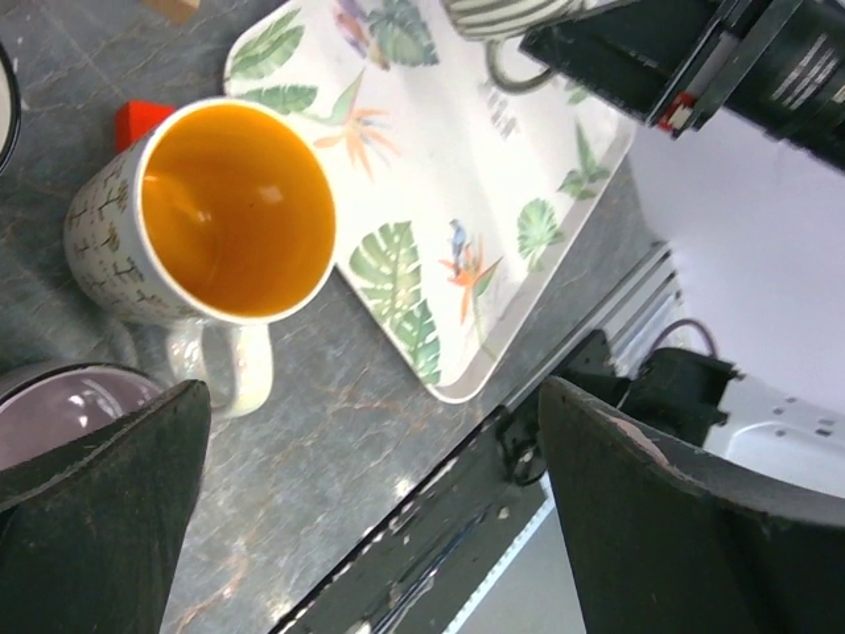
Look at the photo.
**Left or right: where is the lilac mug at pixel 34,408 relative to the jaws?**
left

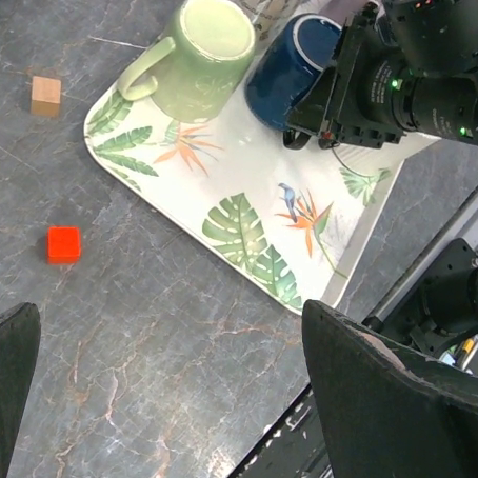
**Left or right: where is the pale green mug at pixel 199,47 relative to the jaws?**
right

